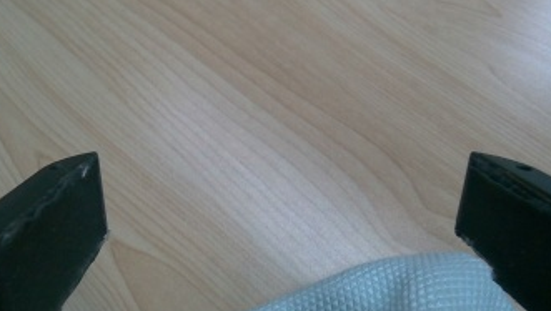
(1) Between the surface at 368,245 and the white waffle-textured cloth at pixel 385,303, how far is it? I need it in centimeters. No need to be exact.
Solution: 3 centimetres
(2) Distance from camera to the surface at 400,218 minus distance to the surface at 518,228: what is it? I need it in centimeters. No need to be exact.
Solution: 11 centimetres
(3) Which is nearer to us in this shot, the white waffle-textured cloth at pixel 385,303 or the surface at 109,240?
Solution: The white waffle-textured cloth at pixel 385,303
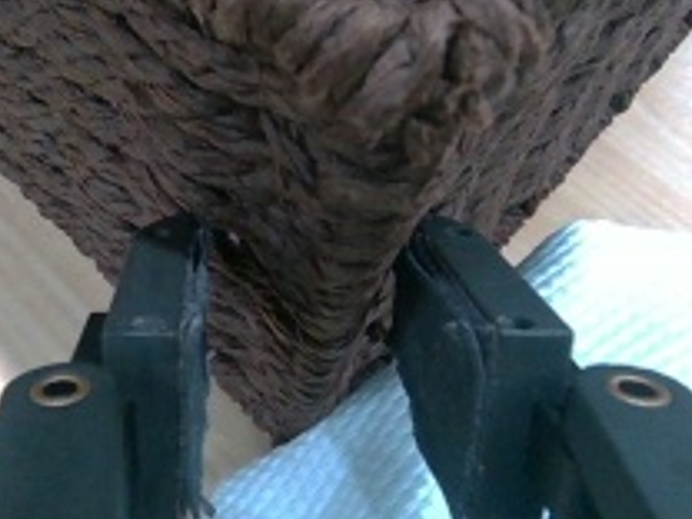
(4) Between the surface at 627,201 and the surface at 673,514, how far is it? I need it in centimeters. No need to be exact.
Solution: 16 centimetres
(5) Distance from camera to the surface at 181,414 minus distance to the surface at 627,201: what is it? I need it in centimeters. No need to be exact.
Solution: -13 centimetres
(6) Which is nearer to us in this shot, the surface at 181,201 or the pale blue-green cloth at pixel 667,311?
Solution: The surface at 181,201
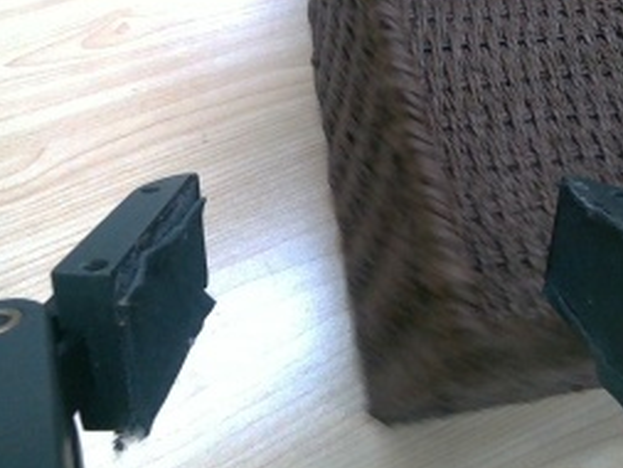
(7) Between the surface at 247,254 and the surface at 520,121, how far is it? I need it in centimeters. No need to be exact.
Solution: 15 centimetres
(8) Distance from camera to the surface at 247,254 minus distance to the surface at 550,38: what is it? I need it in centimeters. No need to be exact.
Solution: -4 centimetres
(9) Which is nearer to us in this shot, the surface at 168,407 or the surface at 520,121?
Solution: The surface at 168,407
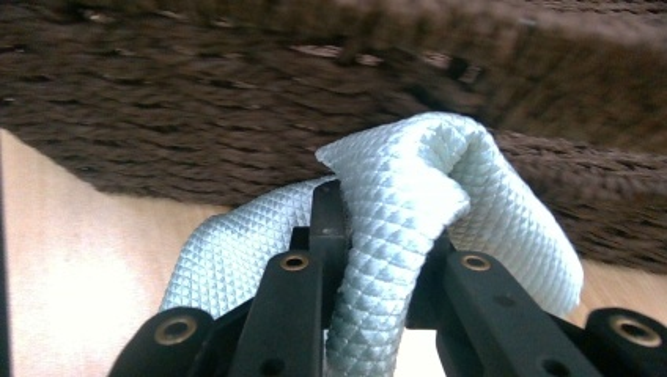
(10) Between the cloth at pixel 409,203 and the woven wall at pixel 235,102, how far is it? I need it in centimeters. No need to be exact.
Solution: 5 centimetres
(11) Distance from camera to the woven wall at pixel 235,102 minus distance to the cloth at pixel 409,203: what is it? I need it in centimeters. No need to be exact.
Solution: 2 centimetres
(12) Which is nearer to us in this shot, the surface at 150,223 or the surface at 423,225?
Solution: The surface at 423,225
